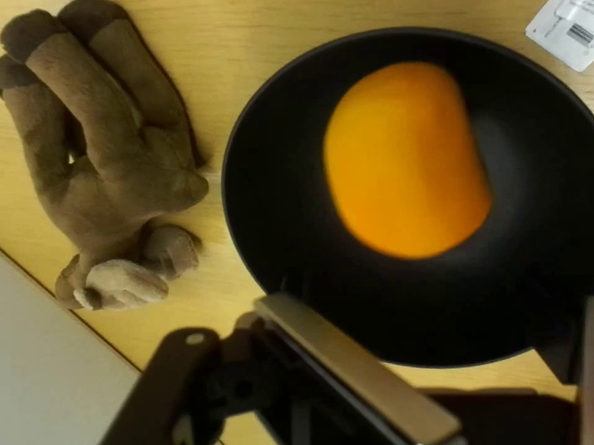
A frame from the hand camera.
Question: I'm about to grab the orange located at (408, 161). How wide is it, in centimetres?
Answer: 5.8 cm.

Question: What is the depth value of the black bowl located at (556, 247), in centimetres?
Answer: 21.2 cm.

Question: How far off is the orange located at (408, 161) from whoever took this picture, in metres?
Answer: 0.159 m.

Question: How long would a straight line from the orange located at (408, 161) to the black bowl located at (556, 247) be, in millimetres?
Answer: 100 mm.

